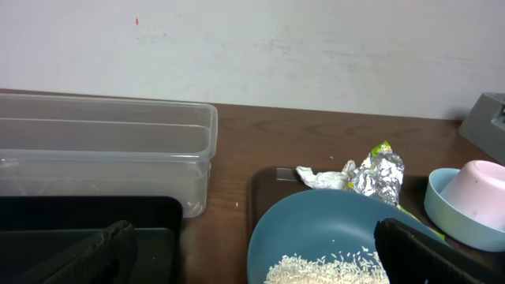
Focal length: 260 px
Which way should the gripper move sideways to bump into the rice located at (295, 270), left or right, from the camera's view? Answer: Right.
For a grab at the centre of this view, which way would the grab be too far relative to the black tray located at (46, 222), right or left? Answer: Right.
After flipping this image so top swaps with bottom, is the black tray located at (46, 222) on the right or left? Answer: Left.
